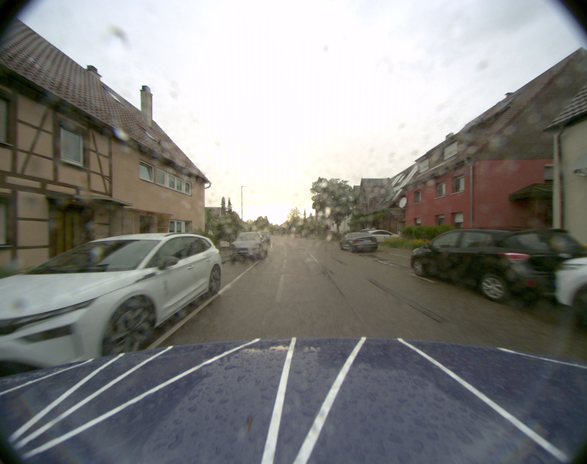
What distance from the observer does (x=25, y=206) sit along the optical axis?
5.95 m

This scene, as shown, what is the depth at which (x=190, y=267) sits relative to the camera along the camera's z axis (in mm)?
4220

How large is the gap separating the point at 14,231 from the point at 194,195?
973 cm

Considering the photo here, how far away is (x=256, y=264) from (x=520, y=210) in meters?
15.1

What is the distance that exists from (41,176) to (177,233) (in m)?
7.37

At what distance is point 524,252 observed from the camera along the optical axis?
12.3 ft

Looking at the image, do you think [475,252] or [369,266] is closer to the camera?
[475,252]

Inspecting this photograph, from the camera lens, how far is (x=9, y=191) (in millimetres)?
5622

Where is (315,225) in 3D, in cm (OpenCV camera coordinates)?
(598, -251, 6020)

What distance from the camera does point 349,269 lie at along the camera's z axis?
9.00 meters

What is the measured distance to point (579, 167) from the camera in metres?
7.22

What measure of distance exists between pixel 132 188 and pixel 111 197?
119cm

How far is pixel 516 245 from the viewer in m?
3.83

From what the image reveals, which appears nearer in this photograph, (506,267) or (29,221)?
(506,267)

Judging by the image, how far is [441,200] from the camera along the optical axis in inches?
582

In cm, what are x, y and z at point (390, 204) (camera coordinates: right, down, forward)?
(1128, -347, 2415)

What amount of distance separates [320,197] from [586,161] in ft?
90.0

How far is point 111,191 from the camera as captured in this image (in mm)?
8565

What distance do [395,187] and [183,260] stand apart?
2954 cm

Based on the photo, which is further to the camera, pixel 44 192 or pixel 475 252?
pixel 44 192

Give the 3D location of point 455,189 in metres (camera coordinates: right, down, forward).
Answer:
(10.72, -2.98, 13.71)

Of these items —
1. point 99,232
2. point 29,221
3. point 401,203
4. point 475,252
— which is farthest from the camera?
point 401,203

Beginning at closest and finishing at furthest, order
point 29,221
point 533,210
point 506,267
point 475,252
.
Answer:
1. point 506,267
2. point 475,252
3. point 29,221
4. point 533,210
